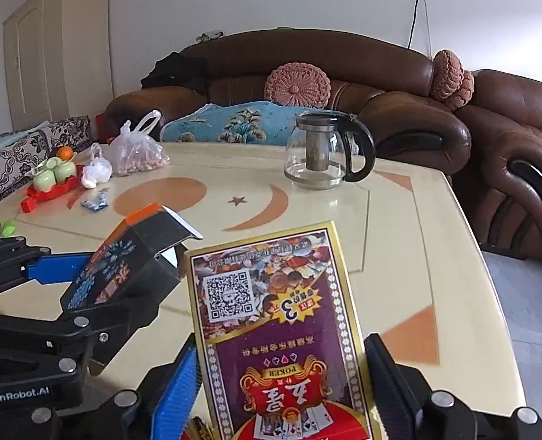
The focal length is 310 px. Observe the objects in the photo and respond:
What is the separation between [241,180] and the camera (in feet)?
2.25

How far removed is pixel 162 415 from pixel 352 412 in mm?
62

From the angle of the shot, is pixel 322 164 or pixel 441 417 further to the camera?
pixel 322 164

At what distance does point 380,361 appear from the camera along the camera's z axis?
0.09m

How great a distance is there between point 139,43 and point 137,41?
0.104 ft

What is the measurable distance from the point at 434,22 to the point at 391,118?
112.8 centimetres

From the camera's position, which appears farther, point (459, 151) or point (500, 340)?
point (459, 151)

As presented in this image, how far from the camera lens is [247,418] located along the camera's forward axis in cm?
8.8

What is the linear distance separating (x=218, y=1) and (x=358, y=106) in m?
1.35

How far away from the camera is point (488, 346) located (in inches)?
11.06

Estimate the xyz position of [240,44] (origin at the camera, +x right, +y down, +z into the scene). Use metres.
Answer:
(-0.203, -1.137, 1.754)

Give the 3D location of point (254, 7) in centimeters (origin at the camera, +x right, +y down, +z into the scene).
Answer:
(-13.1, -151.4, 180.4)

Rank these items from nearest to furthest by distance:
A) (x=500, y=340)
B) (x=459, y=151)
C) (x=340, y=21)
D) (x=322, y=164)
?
(x=500, y=340)
(x=322, y=164)
(x=459, y=151)
(x=340, y=21)

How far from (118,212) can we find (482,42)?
2206 mm

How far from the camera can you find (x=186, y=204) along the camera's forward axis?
589mm

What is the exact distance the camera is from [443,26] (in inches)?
58.14

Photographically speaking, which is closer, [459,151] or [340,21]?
[459,151]

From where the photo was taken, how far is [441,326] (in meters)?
0.32

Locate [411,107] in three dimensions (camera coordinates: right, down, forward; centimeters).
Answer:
(54.9, -46.3, 108.2)

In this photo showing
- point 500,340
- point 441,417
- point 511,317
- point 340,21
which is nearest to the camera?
point 441,417

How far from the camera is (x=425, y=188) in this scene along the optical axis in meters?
0.67

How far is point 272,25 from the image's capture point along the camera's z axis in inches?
72.44

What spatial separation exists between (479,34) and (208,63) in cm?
178.8
